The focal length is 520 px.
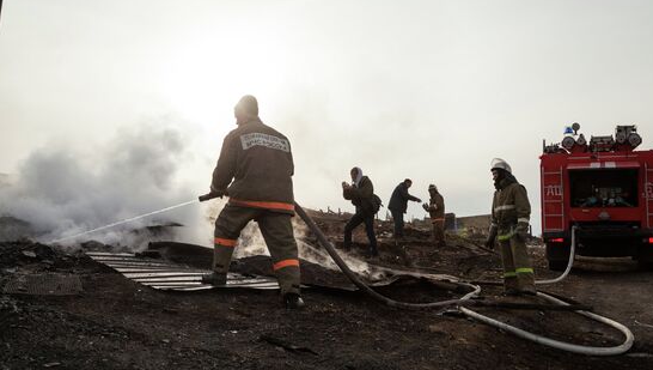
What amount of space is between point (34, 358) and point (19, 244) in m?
5.08

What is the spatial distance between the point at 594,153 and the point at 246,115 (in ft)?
28.4

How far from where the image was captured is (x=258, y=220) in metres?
4.93

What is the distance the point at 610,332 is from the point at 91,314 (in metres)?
5.17

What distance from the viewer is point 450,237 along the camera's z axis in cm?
1740

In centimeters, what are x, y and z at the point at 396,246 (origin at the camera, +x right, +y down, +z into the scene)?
(183, 161, 1368)

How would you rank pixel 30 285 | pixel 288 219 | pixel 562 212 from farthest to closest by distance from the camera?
pixel 562 212
pixel 288 219
pixel 30 285

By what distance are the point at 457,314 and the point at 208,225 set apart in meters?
6.73

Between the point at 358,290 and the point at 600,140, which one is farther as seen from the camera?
the point at 600,140

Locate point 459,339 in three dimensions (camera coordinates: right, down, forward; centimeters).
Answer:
(115, 133, 451)

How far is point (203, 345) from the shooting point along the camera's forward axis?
3311 millimetres

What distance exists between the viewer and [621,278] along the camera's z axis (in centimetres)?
1016

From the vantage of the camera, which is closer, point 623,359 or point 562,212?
point 623,359

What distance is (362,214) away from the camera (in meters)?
11.7

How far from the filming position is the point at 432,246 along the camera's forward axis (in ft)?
48.7

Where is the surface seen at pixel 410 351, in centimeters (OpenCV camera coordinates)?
(64, 126, 393)

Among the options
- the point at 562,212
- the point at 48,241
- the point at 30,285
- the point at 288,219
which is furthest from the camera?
the point at 562,212

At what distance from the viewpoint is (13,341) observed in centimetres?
277

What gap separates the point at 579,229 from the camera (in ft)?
34.9

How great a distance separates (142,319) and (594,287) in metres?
7.85

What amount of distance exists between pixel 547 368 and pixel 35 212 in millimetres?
8548

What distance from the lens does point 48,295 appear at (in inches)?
155

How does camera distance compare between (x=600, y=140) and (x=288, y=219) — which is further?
(x=600, y=140)
